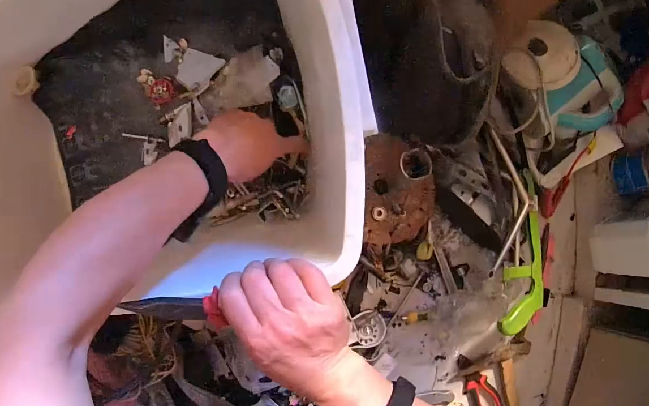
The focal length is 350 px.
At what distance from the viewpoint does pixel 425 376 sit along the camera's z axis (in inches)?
23.17

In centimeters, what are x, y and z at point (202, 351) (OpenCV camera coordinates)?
(-18.8, 23.1, 48.4)

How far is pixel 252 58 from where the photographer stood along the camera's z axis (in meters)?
0.493

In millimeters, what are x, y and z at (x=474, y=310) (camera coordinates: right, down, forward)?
(292, 194, 599)

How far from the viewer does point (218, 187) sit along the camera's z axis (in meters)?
0.311

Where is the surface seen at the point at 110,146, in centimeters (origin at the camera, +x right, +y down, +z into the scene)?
(-36.5, -10.9, 51.8)

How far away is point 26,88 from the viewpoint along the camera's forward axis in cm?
39.5

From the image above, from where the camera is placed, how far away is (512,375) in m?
0.575

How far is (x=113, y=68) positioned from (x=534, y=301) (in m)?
0.845

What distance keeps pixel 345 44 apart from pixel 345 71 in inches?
0.99

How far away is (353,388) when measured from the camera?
0.273 metres

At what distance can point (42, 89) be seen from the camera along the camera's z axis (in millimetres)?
485

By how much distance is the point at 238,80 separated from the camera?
1.611 ft

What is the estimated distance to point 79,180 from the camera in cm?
52.6

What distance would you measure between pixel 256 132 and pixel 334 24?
171 mm
